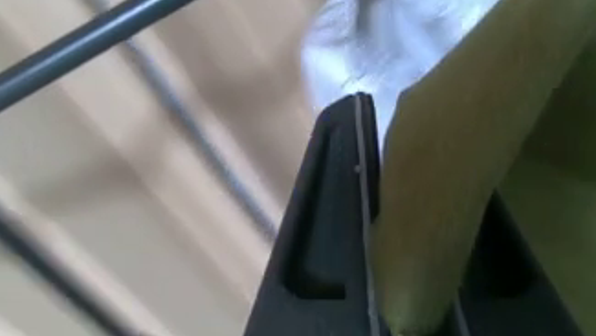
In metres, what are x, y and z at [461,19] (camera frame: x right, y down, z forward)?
(0.127, -0.118, 0.458)

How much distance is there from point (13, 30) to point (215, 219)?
342mm

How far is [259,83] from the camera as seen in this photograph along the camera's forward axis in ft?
2.467

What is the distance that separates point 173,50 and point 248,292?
481mm

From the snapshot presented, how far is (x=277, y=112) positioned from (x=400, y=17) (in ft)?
1.010

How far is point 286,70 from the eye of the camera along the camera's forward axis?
0.758 m

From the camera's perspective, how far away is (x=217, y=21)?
2.276 feet

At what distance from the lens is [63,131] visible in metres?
0.749

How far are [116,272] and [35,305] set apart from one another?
0.139m

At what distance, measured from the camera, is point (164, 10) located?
1.269 ft

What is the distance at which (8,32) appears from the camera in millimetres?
671

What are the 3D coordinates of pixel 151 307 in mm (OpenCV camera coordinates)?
(-212, 199, 884)

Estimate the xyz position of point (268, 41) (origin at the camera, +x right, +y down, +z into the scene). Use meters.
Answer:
(-0.037, -0.156, 0.727)

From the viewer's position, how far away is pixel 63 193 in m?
0.763

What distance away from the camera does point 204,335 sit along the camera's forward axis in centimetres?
96.3

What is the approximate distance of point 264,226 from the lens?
0.826 meters
